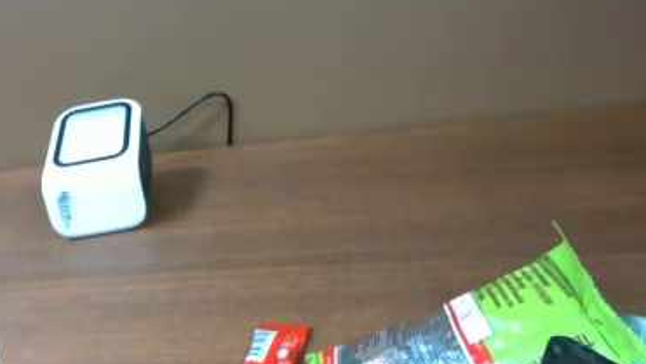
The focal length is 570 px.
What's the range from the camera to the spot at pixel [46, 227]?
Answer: 52.4cm
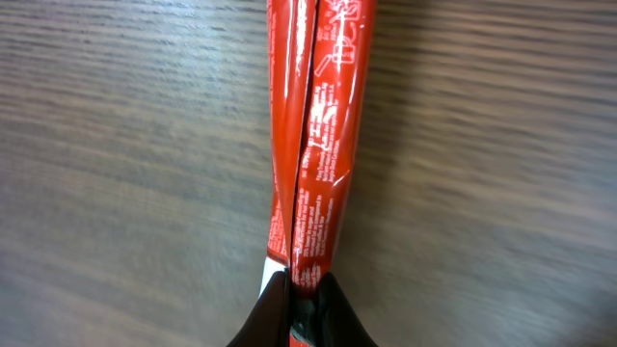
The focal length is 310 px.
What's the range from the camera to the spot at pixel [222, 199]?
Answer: 10.9cm
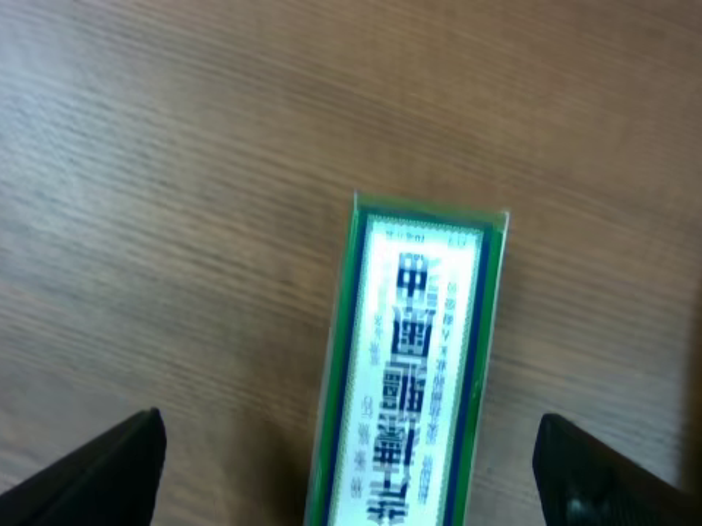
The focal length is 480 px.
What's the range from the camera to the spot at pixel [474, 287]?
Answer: 9.7cm
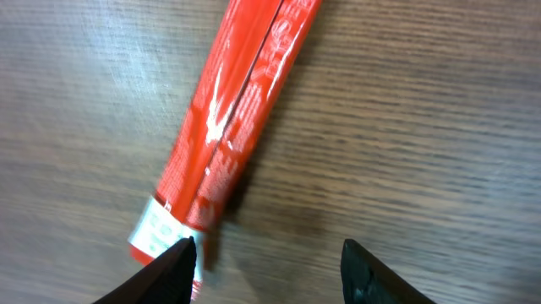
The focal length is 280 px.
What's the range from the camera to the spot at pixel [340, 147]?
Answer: 10.2cm
